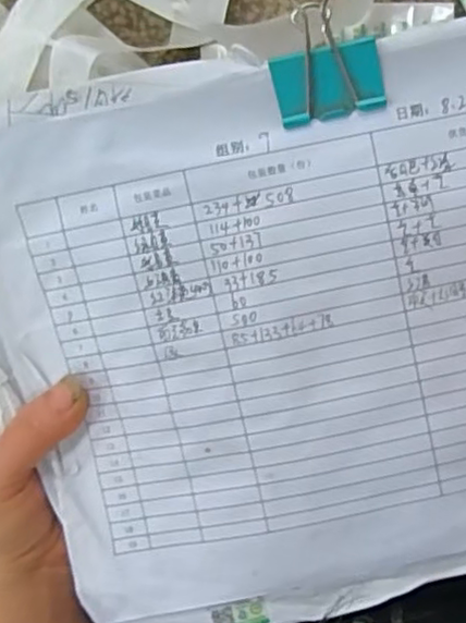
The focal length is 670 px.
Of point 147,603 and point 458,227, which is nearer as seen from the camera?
point 458,227

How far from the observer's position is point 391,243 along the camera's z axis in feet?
0.85

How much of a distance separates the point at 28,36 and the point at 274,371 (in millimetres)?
550

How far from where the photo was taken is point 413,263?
259 millimetres

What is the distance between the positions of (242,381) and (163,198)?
0.261 feet

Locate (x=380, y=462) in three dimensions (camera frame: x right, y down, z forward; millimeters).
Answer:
(63, 63, 275)

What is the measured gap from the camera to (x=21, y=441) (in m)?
0.30

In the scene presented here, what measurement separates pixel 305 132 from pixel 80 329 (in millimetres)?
123

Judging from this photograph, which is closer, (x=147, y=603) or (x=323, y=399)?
(x=323, y=399)

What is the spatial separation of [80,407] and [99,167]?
0.10m

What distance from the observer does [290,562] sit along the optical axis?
0.950 feet

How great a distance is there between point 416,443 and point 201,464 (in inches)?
3.57

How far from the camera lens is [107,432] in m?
0.30

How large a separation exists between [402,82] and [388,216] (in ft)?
0.17

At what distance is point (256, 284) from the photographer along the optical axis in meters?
0.27

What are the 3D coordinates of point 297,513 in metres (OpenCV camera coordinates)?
(0.029, 0.084, 0.283)

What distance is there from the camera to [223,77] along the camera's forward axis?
257 millimetres

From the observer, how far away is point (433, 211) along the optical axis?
9.97 inches

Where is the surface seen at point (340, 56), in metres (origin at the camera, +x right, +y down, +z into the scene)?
(0.041, -0.097, 0.246)

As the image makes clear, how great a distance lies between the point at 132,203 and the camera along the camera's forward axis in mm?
274

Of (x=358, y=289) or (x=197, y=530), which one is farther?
(x=197, y=530)
